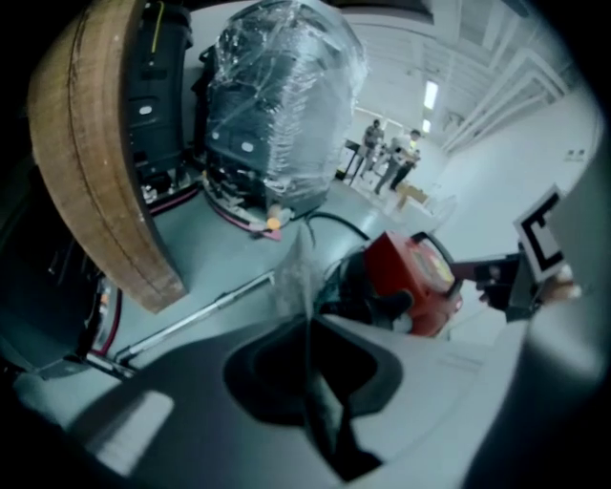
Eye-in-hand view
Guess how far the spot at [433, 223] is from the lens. 190.8cm, roughly.
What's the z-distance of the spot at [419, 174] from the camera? Looks like 377.2cm.
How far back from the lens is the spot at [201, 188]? The depth is 81.9cm.
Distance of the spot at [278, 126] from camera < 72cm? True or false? True
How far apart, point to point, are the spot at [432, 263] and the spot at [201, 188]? 119.2cm
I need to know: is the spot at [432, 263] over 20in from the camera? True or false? False
